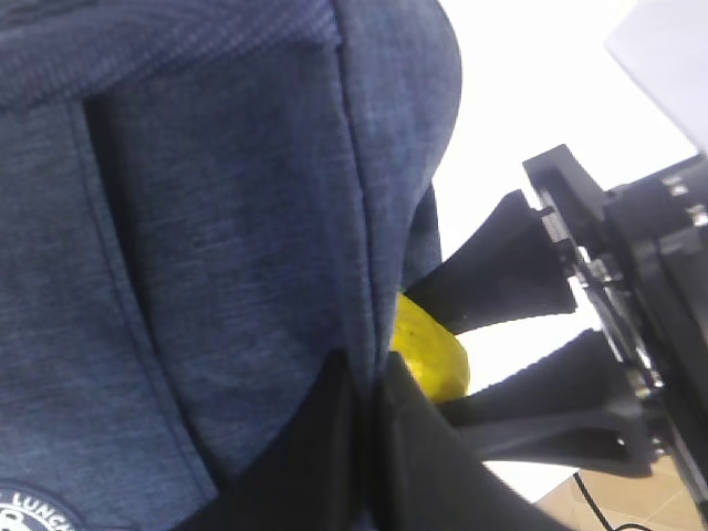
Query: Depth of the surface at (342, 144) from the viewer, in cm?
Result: Around 9.7 centimetres.
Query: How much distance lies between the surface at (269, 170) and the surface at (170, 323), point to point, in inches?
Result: The distance is about 1.6 inches.
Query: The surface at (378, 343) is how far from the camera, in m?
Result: Its depth is about 0.104 metres.
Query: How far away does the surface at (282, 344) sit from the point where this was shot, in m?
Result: Looks like 0.120 metres.
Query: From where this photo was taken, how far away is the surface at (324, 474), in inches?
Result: 2.9 inches from the camera.
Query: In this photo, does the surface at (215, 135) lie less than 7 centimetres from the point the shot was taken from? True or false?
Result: False
